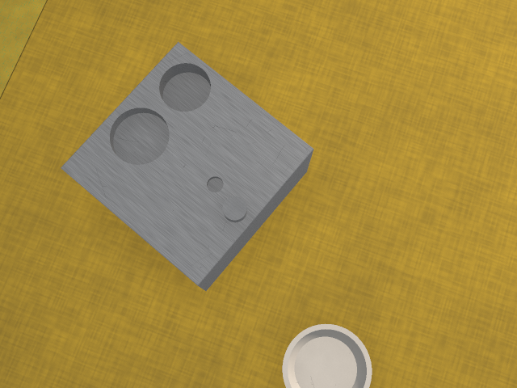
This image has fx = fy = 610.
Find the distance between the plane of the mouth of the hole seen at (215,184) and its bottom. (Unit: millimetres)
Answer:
4
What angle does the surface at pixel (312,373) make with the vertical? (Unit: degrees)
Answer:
90
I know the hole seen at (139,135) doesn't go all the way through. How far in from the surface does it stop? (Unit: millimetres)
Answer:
11
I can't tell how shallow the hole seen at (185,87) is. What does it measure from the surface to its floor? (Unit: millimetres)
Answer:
17
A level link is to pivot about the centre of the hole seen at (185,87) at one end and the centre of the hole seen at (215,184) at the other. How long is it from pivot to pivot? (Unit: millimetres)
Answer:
78
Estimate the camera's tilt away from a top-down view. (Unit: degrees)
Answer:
12
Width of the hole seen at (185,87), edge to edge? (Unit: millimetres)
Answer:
38
